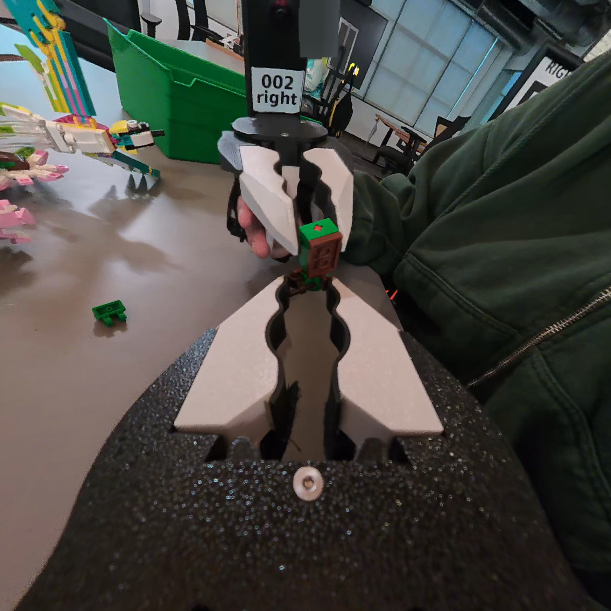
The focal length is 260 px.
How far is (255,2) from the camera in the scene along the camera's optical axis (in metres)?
0.154

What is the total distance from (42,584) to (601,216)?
313 mm

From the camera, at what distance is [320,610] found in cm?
3.6

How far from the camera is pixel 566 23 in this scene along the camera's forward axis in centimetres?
365.1

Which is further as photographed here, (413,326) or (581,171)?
(413,326)

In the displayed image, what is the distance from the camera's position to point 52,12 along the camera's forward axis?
176 mm

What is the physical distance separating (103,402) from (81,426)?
1.3cm

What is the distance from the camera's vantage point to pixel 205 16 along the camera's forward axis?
2.893m

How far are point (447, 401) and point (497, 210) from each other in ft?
0.797

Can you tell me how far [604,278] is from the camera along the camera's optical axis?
0.528 ft

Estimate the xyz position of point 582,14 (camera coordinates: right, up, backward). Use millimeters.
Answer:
(3855, 4046, -3568)

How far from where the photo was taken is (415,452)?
59 millimetres

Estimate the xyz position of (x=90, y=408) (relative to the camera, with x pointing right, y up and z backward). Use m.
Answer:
(-0.112, -0.054, -0.134)

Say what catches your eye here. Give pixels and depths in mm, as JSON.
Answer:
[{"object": "small green clip brick", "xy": [109, 312], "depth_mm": 167}, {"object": "green bin", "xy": [178, 99], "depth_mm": 320}, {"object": "grey table", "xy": [99, 380], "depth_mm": 145}, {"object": "lego bird model", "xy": [86, 138], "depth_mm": 216}]

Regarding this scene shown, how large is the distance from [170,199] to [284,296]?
0.257m

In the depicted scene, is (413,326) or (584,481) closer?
(584,481)

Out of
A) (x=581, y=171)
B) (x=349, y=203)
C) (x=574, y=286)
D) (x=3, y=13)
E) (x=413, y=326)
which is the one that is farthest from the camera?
(x=3, y=13)

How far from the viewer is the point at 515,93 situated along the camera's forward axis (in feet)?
2.342
